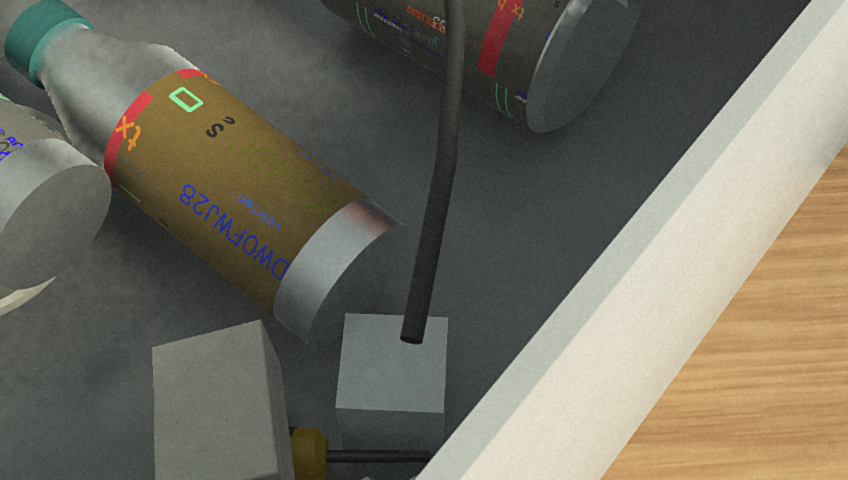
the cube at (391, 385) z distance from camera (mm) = 318
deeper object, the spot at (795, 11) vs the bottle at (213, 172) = spot at (795, 11)
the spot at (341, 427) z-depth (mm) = 326
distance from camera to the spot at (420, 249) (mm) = 273
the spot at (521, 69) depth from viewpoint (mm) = 363
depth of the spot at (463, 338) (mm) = 362
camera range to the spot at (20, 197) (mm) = 307
